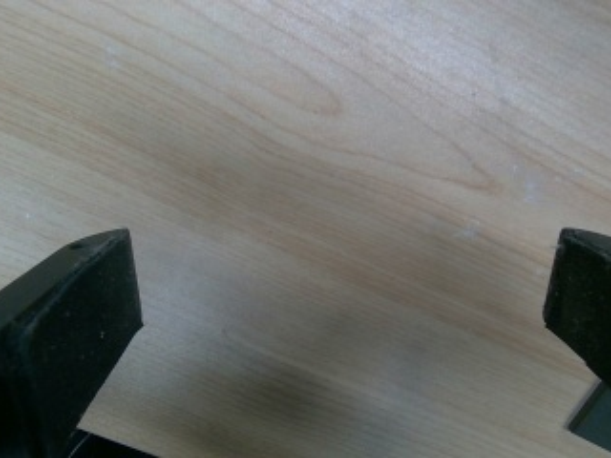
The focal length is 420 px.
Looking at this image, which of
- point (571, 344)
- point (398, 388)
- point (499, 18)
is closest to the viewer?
point (571, 344)

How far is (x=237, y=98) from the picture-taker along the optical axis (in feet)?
0.36

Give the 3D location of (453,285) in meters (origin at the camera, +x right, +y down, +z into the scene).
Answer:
(0.042, 0.016, 0.116)

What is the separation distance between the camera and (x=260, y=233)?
115 millimetres

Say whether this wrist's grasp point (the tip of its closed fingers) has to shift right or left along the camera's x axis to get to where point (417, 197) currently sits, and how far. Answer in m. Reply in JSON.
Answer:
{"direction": "right", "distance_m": 0.018}

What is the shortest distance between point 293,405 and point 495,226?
79 millimetres

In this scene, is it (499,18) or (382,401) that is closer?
(499,18)

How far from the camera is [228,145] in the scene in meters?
0.11

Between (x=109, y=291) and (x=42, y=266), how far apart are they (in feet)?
0.04

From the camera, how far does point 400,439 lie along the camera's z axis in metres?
0.13

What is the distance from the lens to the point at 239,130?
11.0 cm

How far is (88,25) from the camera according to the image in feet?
0.35

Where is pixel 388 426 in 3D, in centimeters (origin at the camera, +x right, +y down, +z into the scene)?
(2.6, 6.1, 12.6)

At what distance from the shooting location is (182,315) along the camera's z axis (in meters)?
0.12

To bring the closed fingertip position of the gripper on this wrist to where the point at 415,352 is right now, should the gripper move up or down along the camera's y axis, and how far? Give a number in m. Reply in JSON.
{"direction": "down", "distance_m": 0.028}

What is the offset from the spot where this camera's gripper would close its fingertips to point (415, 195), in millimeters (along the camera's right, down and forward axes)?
(18, -18, 0)

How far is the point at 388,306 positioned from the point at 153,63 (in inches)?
3.58

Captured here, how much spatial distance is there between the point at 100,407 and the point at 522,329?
12.9cm

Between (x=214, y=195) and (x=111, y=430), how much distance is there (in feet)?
0.27

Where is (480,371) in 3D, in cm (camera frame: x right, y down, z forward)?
(5.2, 4.2, 12.1)

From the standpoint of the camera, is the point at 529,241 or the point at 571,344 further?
the point at 529,241

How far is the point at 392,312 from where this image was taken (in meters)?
0.12

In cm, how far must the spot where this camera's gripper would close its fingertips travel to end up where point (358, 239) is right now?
0.7

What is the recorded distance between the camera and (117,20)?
0.347ft

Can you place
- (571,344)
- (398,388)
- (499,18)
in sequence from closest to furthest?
(571,344) → (499,18) → (398,388)

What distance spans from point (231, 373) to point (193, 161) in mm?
63
